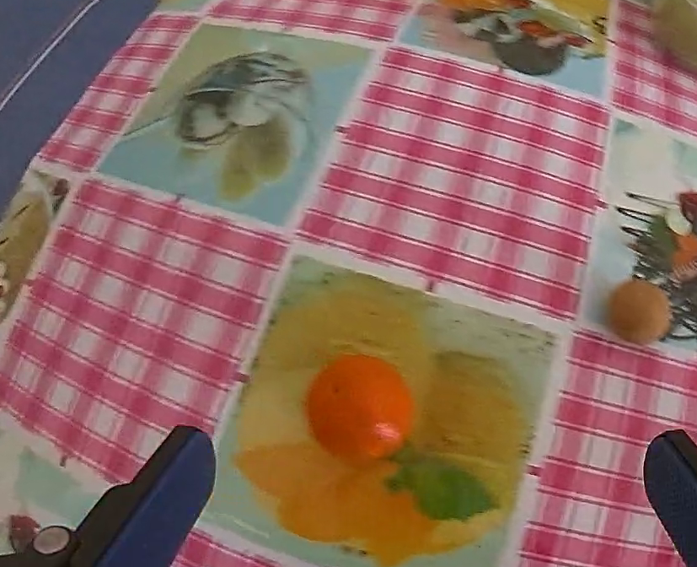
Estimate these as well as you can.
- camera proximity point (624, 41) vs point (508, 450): Point (508, 450).
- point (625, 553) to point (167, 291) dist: 21.5 cm.
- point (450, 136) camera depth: 23.4 cm.
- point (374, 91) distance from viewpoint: 24.8 cm.
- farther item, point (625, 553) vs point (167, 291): Point (167, 291).
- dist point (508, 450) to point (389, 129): 15.3 cm.
